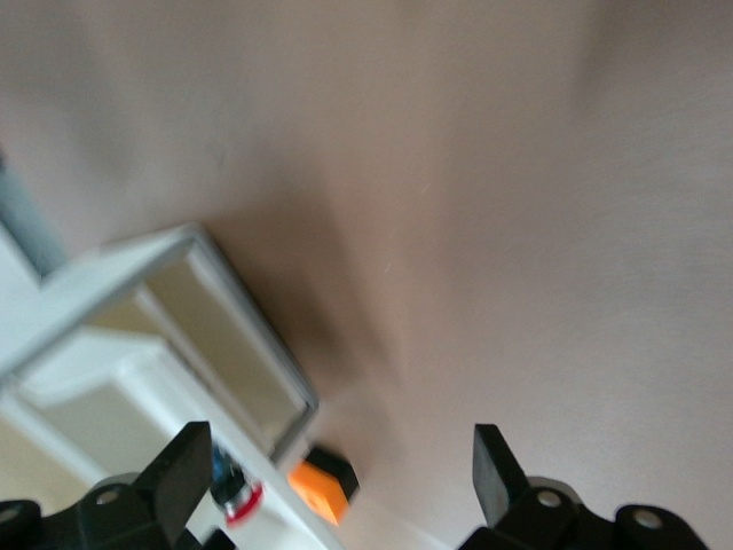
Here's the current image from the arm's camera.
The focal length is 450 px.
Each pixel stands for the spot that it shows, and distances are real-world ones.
[INFO] distance the spot at x=528, y=456 to the spot at x=607, y=359: 159 millimeters
[INFO] how much farther the spot at x=151, y=159 is than the spot at x=296, y=148: 116 millimeters
[INFO] depth difference (the spot at x=225, y=307 farther than the spot at x=528, y=456): 98 millimeters
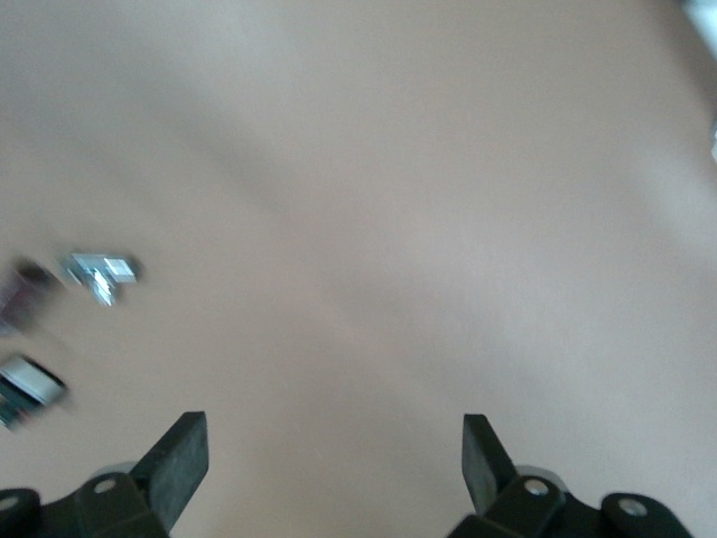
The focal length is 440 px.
[INFO] distance the spot at x=690, y=70 to the spot at x=89, y=121: 503 millimeters
